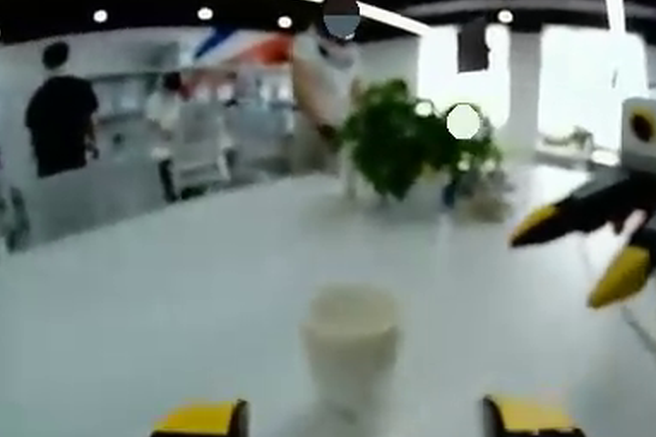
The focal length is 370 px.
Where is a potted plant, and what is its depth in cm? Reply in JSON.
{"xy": [399, 143], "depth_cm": 74.9}
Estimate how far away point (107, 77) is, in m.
3.503
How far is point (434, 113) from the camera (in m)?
0.762
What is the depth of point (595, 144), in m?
3.546
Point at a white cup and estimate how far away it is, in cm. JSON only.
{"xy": [350, 331], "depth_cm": 22.8}
